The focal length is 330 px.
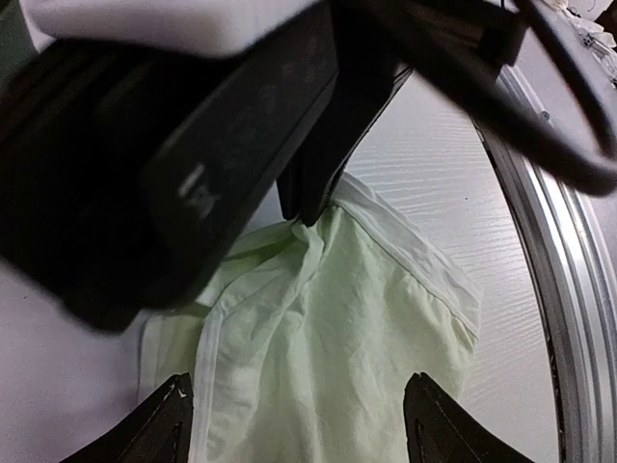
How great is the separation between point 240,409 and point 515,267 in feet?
0.657

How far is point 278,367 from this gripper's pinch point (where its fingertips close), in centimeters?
5.9

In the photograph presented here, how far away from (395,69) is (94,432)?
0.197 m

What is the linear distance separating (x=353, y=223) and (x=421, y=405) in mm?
114

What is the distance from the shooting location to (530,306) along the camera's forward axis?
0.190 m

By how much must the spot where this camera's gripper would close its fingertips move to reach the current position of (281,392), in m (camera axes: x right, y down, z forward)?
(-0.008, 0.028, 0.053)

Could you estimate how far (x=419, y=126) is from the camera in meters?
0.229

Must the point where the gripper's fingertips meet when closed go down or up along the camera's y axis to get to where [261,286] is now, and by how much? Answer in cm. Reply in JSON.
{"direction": "up", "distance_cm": 2.2}

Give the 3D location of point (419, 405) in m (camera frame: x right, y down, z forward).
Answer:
(0.035, 0.052, 0.081)

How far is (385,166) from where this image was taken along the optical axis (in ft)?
0.681

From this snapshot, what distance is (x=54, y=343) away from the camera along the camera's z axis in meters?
0.131

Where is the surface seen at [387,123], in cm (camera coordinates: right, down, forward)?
(6.3, -7.3, 22.3)

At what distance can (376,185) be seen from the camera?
0.659 ft

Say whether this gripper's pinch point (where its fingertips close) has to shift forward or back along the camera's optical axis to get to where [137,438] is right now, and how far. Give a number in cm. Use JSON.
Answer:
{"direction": "back", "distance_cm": 3.6}

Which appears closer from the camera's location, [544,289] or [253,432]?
[253,432]

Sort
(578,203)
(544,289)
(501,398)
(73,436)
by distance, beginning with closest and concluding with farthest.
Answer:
(73,436), (501,398), (544,289), (578,203)

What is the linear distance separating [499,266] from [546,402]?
0.359ft

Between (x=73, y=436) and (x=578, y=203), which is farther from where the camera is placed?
(x=578, y=203)

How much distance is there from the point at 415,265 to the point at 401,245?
1.4 centimetres

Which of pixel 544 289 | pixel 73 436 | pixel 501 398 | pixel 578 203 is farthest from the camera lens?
pixel 578 203

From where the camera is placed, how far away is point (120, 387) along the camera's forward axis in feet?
0.433

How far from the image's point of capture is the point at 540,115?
0.258m

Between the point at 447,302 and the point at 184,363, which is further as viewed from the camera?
the point at 447,302

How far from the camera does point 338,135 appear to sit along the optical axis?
0.102 m

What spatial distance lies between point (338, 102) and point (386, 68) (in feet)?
0.061

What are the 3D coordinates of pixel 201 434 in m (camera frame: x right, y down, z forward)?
(-0.047, 0.100, 0.131)

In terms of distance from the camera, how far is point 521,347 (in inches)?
6.96
